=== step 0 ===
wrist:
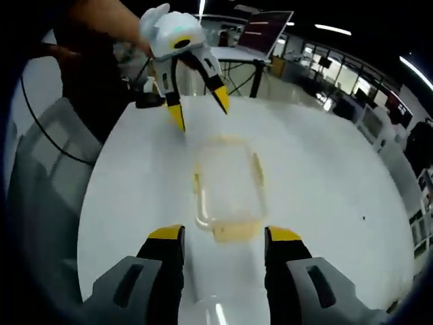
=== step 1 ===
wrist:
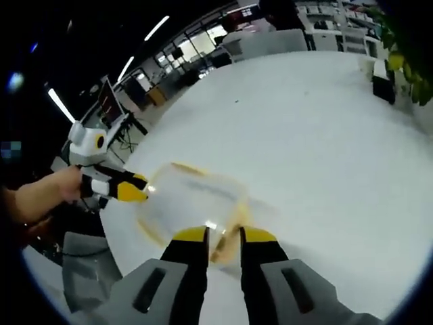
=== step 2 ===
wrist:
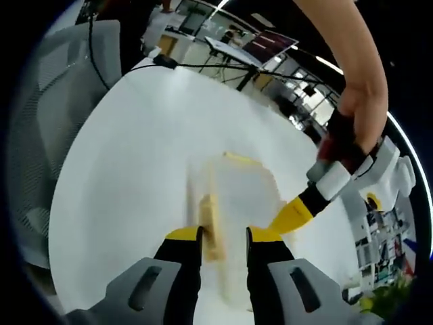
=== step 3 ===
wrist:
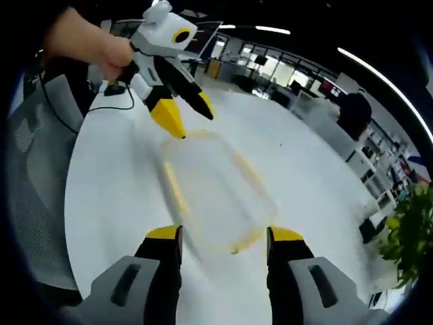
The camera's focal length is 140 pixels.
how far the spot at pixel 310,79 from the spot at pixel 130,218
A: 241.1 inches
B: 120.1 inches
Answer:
A
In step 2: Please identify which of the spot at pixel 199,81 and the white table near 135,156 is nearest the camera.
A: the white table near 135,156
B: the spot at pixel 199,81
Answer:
A
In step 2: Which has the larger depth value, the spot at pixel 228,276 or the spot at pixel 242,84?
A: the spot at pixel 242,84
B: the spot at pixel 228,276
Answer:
A
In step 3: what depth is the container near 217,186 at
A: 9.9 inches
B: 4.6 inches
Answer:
A
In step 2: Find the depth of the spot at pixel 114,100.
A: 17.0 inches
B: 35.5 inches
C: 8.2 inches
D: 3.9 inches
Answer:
C
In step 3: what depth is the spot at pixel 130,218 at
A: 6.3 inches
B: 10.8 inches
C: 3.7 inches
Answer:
A
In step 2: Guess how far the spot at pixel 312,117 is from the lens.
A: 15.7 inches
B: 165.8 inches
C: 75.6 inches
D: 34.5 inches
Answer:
B
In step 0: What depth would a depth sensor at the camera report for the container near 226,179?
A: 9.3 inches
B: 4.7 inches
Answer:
A
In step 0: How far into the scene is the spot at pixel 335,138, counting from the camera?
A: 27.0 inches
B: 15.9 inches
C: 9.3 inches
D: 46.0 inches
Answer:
B
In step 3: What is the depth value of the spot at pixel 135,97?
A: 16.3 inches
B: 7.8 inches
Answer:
A
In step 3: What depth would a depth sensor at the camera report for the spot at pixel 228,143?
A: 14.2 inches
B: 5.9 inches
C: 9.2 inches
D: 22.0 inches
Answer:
A
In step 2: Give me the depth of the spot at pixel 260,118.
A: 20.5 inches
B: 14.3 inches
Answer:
A
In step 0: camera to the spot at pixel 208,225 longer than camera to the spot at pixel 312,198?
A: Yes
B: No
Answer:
B
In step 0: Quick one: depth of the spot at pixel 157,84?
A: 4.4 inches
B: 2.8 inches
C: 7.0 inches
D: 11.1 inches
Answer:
C
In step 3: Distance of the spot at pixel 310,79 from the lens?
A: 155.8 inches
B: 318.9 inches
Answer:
A
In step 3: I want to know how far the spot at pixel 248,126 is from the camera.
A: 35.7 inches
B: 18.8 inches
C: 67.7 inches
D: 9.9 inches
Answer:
B
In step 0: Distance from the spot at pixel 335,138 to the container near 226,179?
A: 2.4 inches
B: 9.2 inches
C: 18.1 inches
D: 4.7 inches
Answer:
C
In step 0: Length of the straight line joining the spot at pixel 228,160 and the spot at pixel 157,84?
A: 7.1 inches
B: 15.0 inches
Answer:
A
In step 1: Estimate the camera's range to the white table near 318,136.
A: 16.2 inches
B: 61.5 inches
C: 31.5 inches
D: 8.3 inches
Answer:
D
